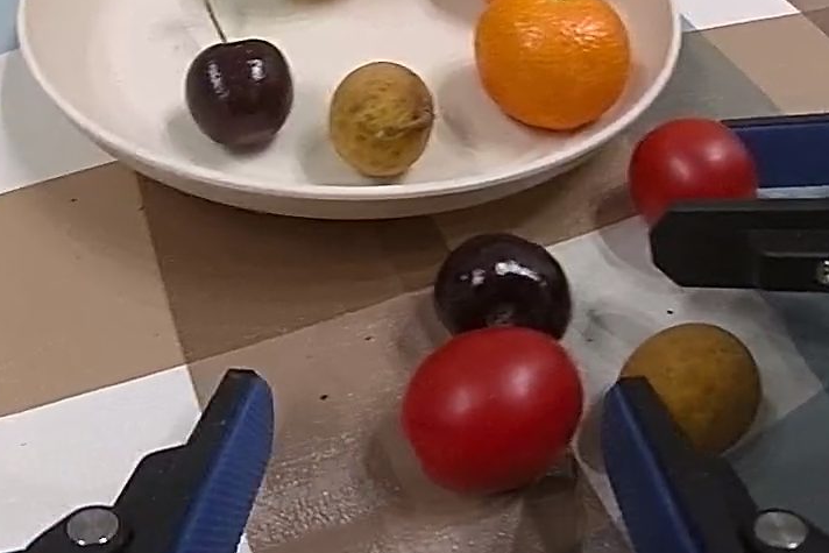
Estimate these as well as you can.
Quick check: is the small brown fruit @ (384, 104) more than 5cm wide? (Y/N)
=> N
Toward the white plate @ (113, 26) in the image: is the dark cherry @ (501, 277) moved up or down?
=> Up
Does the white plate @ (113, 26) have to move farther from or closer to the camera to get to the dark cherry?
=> Closer
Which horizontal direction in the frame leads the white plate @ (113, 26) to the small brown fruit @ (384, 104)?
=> Right
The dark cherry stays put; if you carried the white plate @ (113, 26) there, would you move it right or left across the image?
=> Right
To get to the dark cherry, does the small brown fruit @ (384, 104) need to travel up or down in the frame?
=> Down
